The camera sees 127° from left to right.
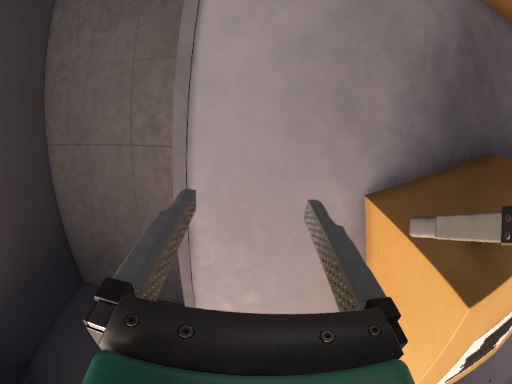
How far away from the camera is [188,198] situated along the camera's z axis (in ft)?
0.482

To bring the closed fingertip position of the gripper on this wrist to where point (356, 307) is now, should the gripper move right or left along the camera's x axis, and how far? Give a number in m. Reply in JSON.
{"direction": "right", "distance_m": 0.043}

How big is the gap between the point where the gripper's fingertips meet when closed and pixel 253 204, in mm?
168

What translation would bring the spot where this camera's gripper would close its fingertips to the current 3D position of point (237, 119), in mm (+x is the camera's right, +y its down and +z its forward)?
(-21, -104, 122)

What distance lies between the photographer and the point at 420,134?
0.296 m

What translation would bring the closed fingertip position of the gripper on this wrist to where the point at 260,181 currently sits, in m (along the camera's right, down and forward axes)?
(0.010, -0.024, 0.155)

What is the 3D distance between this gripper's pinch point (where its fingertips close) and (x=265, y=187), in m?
0.160

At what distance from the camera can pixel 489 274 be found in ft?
0.410

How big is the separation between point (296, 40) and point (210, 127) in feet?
0.534

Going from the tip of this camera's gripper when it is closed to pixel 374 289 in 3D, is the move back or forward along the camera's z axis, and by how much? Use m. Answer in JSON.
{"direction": "back", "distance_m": 0.087}

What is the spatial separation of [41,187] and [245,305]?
1507 millimetres

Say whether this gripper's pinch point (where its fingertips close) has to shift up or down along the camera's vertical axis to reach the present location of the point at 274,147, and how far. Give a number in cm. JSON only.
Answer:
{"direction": "up", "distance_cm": 6.9}

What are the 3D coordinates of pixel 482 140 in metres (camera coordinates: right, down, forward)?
(0.455, -0.103, 0.295)

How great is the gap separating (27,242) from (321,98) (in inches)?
65.41

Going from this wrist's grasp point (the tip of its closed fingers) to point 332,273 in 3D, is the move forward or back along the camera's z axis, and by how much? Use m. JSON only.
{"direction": "back", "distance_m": 0.062}

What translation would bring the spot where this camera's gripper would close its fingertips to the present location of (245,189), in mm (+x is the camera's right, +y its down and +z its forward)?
(-11, -13, 159)

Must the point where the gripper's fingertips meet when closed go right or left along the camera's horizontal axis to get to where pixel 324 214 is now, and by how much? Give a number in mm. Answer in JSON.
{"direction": "right", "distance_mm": 48}

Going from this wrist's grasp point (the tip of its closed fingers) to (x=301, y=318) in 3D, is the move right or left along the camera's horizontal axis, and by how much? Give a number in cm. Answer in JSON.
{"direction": "right", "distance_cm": 1.6}

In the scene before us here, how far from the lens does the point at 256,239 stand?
35.9cm

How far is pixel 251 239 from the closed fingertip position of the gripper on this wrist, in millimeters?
202
